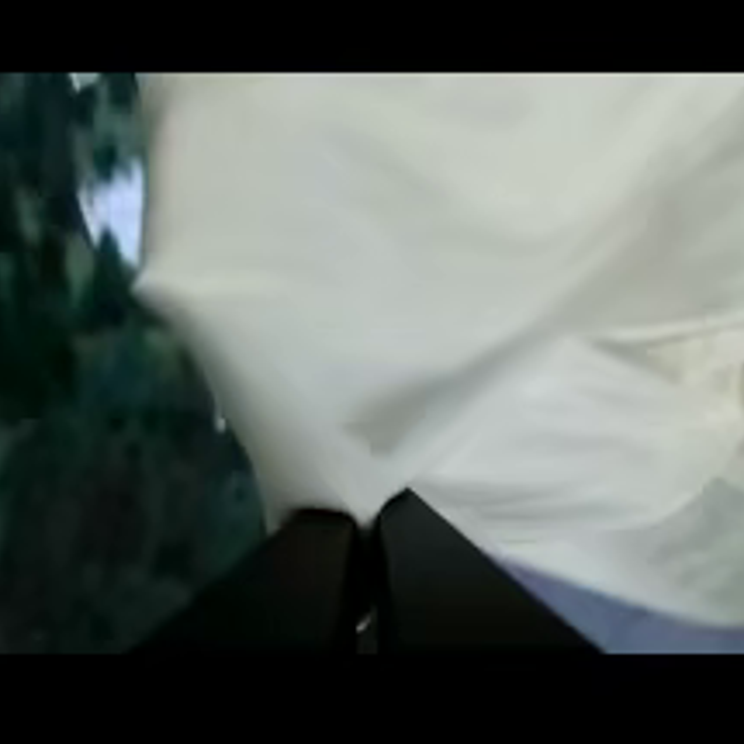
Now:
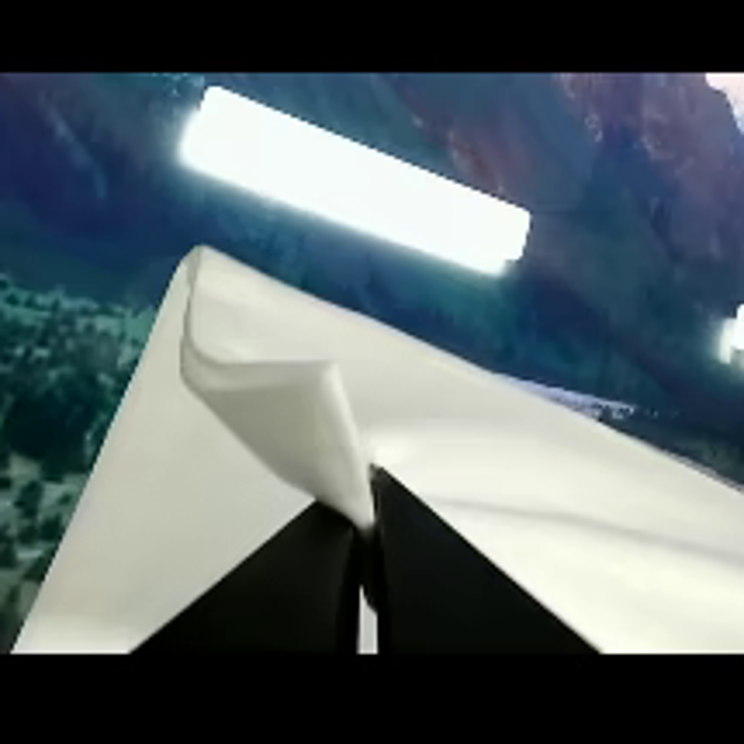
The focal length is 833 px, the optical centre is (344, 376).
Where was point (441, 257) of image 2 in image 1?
out of view
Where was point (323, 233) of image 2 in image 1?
out of view
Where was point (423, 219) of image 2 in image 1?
out of view
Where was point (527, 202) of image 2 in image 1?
out of view
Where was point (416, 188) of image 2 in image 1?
out of view
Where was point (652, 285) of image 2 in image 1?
out of view
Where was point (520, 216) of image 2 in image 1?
out of view
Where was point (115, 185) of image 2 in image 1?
out of view
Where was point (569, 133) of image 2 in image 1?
out of view
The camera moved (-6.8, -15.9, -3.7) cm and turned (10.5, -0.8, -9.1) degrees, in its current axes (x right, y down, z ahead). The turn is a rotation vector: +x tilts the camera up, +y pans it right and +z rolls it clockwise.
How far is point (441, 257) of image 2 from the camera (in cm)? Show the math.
Match in image 1: out of view, so can't triangulate
Estimated depth ≈ 32.7 cm
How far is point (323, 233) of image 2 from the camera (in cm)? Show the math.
Match in image 1: out of view, so can't triangulate
Estimated depth ≈ 30.8 cm
